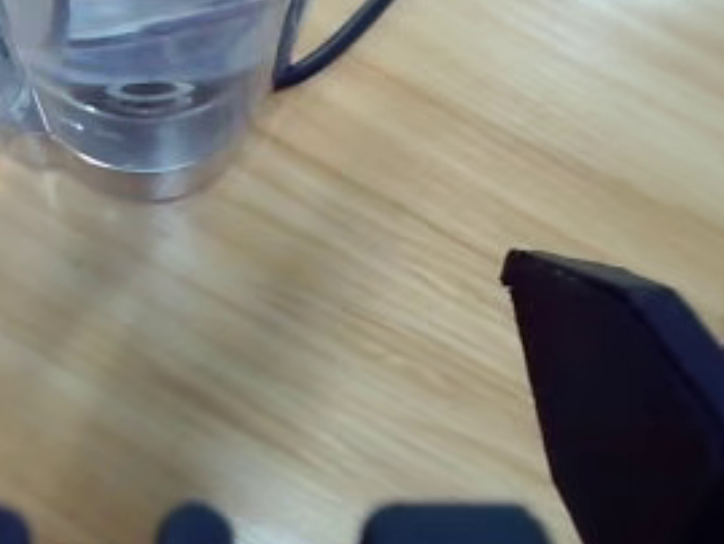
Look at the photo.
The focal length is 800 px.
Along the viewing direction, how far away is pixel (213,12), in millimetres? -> 143
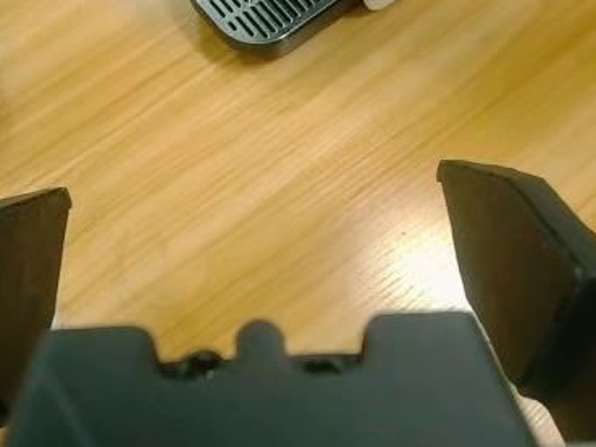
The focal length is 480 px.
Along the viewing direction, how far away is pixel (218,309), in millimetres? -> 272
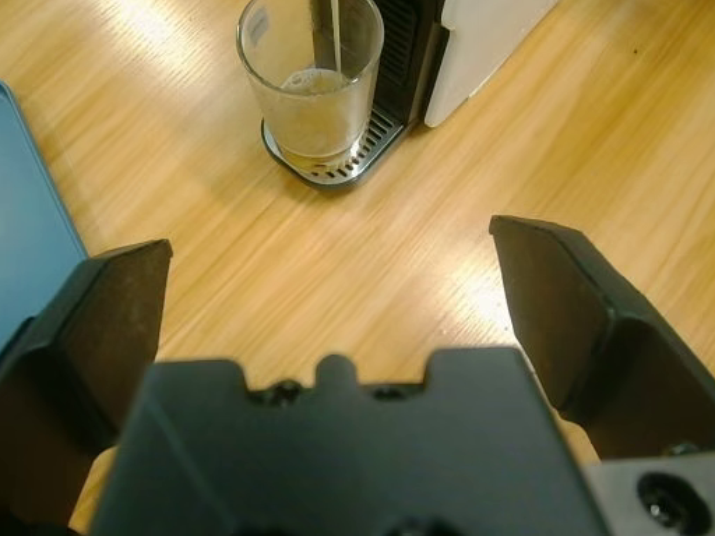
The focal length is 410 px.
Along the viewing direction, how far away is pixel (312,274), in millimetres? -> 282
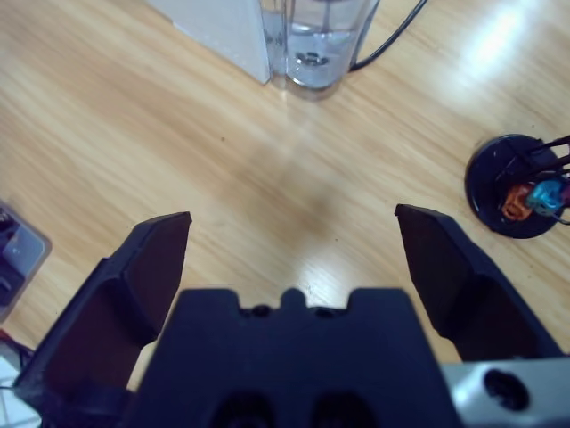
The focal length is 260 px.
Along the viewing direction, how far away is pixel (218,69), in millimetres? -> 289
